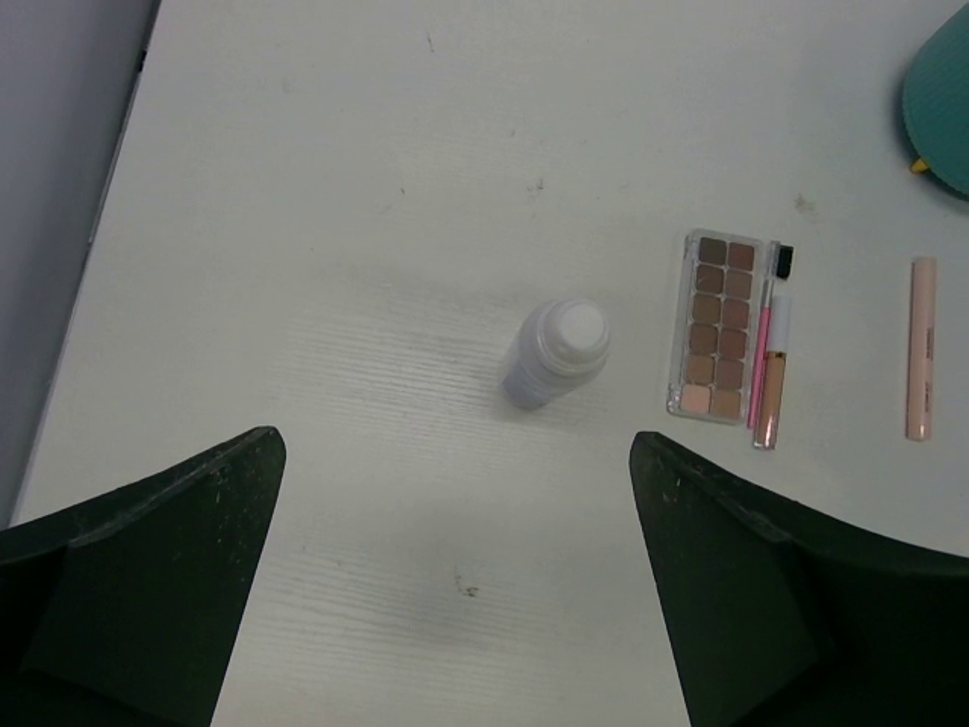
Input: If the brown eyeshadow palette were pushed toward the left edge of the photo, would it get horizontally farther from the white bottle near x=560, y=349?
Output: No
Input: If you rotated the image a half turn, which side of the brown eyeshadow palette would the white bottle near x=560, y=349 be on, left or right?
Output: Right
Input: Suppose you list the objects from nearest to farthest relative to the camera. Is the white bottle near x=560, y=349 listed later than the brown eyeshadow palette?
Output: No
